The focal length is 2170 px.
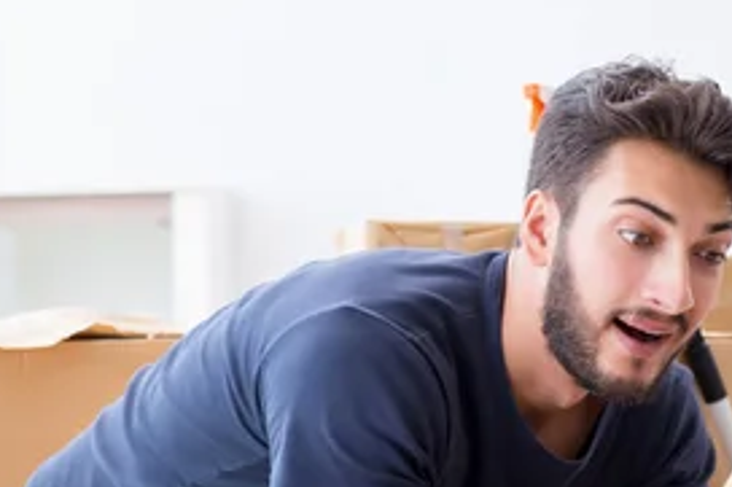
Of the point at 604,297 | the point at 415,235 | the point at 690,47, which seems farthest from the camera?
the point at 690,47

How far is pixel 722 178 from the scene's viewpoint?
1515 mm

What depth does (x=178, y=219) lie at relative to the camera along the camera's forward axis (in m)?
4.17

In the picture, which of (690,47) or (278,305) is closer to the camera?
(278,305)

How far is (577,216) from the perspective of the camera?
1.53m

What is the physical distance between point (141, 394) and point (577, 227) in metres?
0.38

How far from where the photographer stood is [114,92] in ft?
14.8

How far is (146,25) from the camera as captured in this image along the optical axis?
14.7 feet

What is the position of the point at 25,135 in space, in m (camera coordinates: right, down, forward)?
(-0.71, -0.22, 4.57)

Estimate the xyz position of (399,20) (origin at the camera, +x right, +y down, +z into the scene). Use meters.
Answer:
(0.07, -0.45, 4.35)

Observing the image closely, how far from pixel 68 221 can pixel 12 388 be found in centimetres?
211

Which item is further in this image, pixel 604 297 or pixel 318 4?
pixel 318 4

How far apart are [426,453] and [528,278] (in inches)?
6.7

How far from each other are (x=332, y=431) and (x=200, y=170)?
3058mm

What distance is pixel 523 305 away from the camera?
5.13 feet

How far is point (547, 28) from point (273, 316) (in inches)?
110

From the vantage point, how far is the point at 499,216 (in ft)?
14.0

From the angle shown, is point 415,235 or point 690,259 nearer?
point 690,259

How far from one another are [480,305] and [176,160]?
2.95 meters

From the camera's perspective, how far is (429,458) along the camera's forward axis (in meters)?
1.48

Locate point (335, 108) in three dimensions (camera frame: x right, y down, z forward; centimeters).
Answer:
(-6, -27, 438)

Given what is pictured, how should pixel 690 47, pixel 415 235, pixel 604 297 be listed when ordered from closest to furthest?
1. pixel 604 297
2. pixel 415 235
3. pixel 690 47

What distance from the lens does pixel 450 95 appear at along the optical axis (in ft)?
14.2
